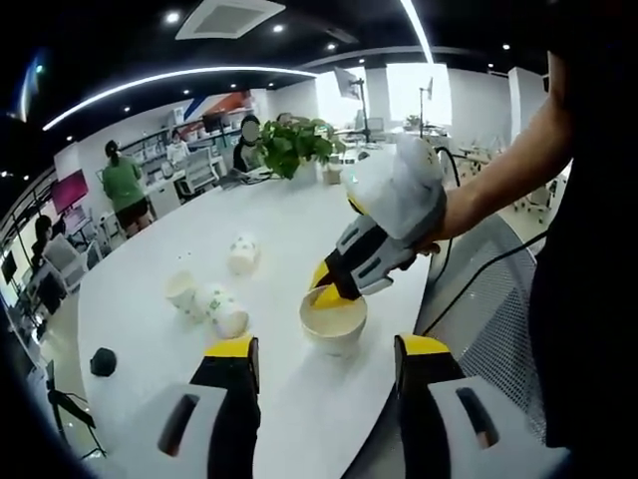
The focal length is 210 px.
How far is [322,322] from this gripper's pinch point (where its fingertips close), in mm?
114

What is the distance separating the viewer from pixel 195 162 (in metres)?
2.472

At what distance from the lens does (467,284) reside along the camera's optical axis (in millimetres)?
249

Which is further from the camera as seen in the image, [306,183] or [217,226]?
[306,183]

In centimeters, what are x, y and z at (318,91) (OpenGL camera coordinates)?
(-14.6, 429.5, -502.8)

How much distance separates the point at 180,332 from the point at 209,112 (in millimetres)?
6496

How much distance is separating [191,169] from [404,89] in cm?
512.3

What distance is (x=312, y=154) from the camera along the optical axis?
82.8cm

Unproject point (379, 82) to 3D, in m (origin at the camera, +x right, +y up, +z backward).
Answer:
(1.494, 4.207, -4.354)

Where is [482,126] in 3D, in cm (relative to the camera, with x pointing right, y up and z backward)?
(374.6, 265.9, -334.1)

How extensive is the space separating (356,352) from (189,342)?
0.927ft

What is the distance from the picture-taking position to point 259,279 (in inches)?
16.36

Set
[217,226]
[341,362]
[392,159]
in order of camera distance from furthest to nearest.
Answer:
[217,226] > [341,362] > [392,159]

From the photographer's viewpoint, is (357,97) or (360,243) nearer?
(360,243)

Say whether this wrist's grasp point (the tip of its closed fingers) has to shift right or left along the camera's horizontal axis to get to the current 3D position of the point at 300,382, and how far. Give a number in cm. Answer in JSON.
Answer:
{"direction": "left", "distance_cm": 2.8}

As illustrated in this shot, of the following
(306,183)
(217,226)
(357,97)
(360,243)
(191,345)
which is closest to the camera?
(360,243)

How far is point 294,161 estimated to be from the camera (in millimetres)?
813

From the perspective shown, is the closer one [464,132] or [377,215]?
[377,215]

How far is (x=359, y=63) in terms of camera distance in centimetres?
411.1

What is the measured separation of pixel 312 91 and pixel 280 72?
1.160 m

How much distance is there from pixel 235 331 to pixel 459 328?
0.326 meters

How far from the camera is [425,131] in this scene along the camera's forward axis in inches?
114.14

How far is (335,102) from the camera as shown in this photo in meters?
4.911

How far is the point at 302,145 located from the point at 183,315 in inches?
27.58

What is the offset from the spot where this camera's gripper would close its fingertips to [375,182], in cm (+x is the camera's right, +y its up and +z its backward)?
(4.0, 9.1, -2.0)

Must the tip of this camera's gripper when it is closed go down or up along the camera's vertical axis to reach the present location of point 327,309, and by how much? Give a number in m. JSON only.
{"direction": "down", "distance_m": 0.030}

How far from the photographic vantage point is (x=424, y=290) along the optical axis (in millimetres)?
337
